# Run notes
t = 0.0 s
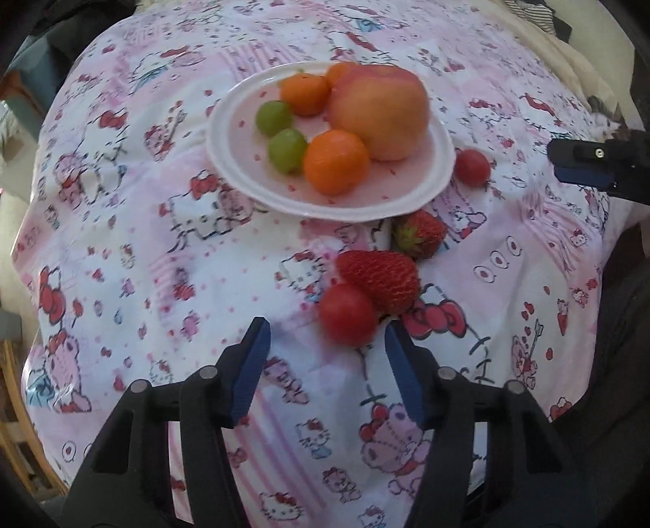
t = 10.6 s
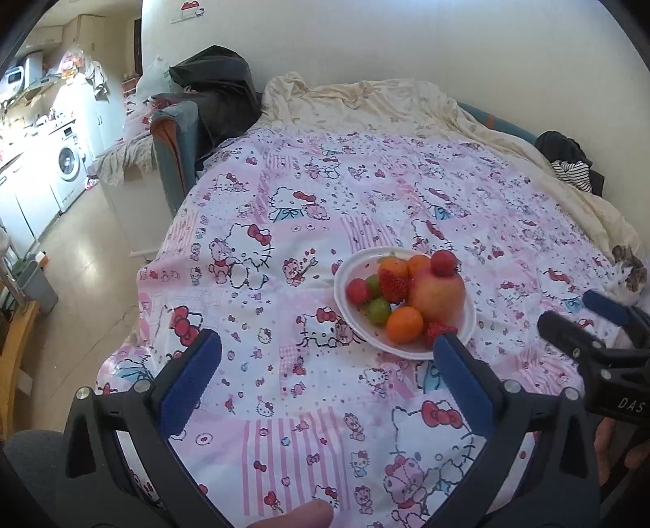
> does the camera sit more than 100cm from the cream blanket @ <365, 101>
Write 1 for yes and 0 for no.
1
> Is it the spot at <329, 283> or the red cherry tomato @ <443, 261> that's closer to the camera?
the red cherry tomato @ <443, 261>
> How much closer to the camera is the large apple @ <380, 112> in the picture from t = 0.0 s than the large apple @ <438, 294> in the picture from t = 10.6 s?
12.8cm
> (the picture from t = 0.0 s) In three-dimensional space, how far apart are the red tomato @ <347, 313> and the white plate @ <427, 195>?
9.4cm
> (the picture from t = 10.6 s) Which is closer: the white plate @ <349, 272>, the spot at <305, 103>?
the white plate @ <349, 272>
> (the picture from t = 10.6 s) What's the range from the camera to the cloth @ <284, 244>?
36.8cm
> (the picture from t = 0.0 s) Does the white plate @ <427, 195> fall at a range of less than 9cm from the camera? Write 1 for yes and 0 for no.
0
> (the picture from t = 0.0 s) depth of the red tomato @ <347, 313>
11.8cm
